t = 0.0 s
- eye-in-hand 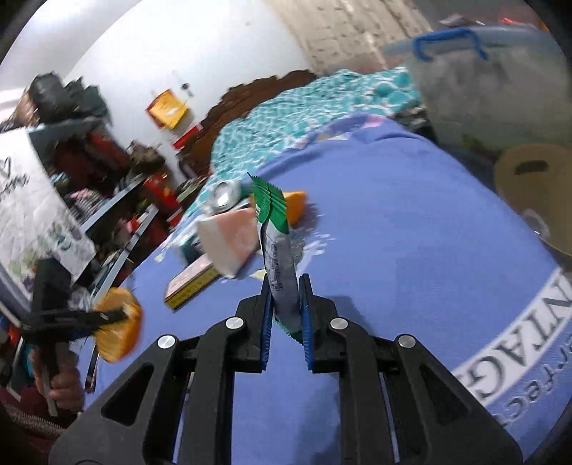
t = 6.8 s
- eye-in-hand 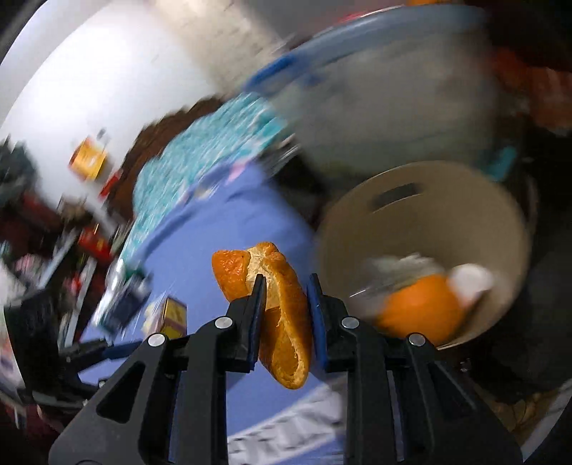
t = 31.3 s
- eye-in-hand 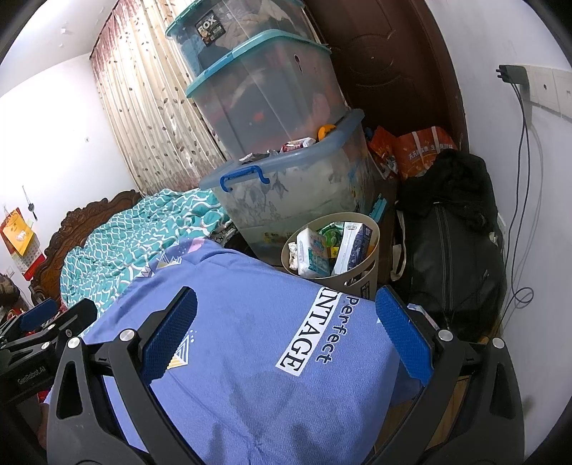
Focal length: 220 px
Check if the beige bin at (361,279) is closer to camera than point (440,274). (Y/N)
Y

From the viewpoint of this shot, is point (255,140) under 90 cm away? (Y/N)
Y

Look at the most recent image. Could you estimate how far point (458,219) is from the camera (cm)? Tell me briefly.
Around 55.2 cm.

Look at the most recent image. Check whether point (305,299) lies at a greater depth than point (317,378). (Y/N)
Y

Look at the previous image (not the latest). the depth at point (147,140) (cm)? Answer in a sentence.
It's about 180.7 cm away.

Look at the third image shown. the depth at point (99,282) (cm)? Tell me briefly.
93.9 cm from the camera.

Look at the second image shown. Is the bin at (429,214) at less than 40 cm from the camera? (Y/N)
Y

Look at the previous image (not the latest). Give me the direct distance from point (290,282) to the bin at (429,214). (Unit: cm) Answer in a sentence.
They're about 23.1 cm apart.

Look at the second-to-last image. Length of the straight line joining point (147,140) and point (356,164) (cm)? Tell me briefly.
Just about 228.2 cm.

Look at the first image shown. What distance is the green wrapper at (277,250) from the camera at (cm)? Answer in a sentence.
I'd say 8.8 cm.

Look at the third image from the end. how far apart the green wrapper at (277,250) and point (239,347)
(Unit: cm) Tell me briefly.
Roughly 4.0 cm in a straight line.

